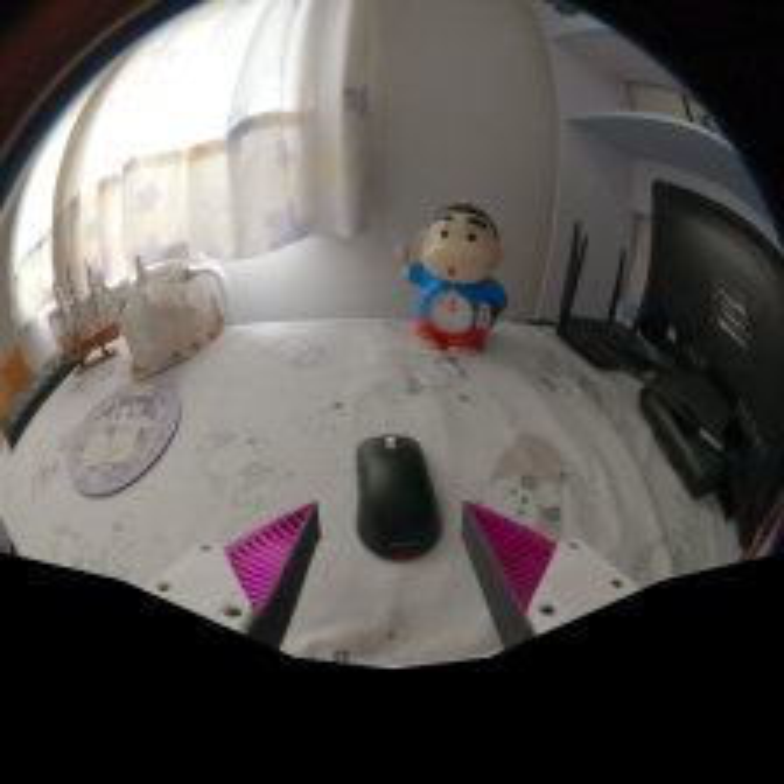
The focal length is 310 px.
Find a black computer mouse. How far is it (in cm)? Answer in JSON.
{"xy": [397, 495], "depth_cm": 23.4}
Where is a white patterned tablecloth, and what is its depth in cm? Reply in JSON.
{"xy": [281, 414], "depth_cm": 33.7}
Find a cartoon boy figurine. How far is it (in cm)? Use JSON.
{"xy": [456, 281], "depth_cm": 38.9}
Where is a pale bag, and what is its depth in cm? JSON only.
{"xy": [169, 320], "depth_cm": 37.9}
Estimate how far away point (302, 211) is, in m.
0.59
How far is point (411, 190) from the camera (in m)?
0.60
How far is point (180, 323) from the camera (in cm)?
40.2
